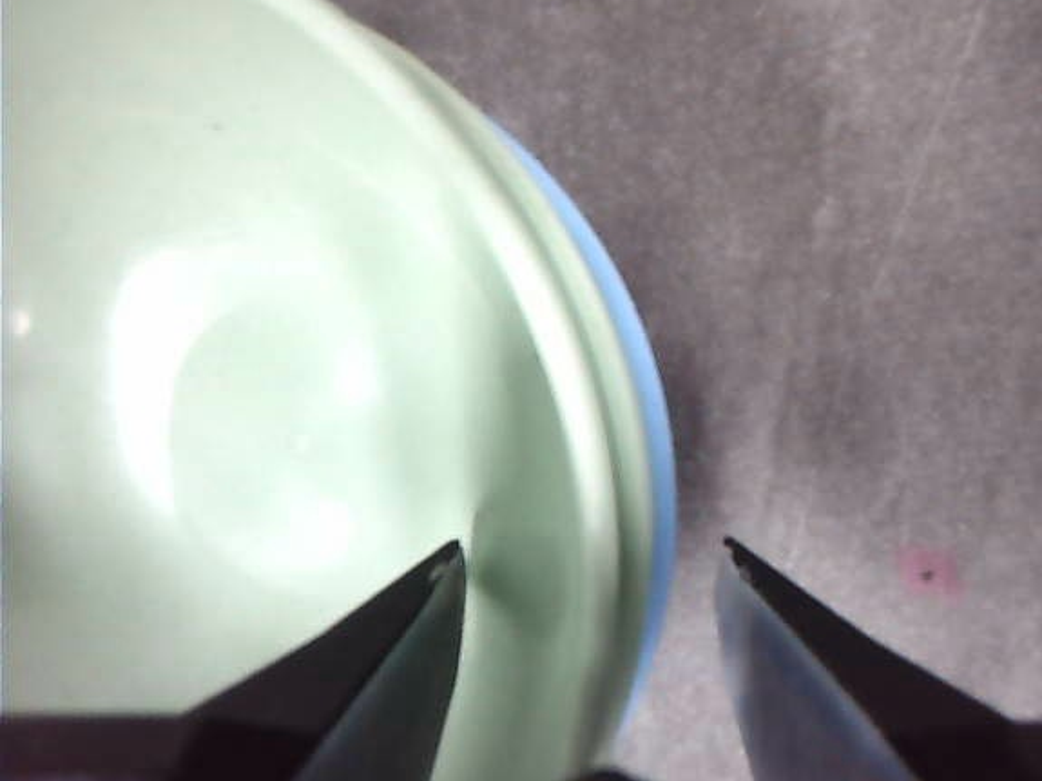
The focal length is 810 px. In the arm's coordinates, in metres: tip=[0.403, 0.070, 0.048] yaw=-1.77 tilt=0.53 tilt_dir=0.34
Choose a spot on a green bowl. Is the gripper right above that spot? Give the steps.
Green bowl: at (312, 350)
Going straight down, the gripper lands at: (593, 561)
Offset right in the image ≈ -0.055 m
Offset up in the image ≈ 0.037 m
Image right, in the arm's axes = (cos(yaw), sin(yaw)) = (cos(-1.77), sin(-1.77)) = (-0.198, -0.980)
Image up, in the arm's axes = (-sin(yaw), cos(yaw)) = (0.980, -0.198)
Move = offset right × image right + offset up × image up = -0.055 × (-0.198, -0.980) + 0.037 × (0.980, -0.198) = (0.047, 0.047) m
Goal = tip + move = (0.403, 0.070) + (0.047, 0.047) = (0.450, 0.117) m
Length of the move = √(0.047² + 0.047²) = 0.066 m
Lined up (within 0.02 m)? 0.066 ≥ 0.02, so no
